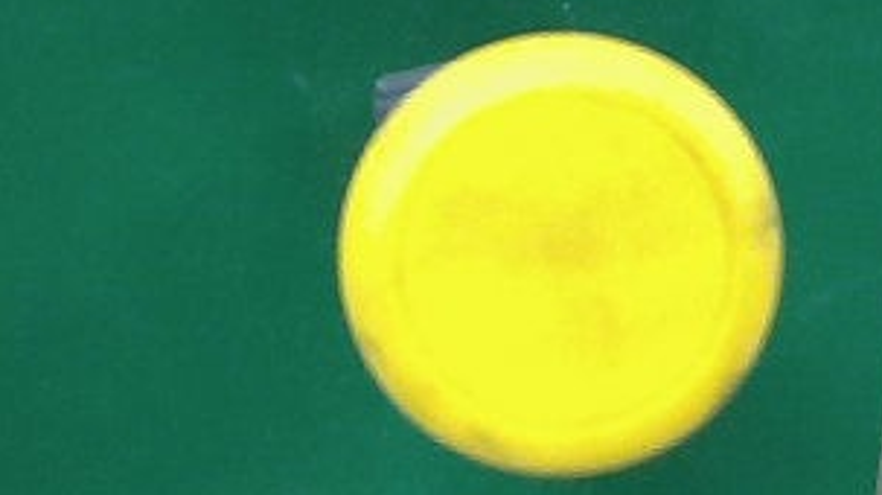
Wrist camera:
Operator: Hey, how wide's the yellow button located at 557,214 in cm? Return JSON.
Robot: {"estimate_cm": 4.8}
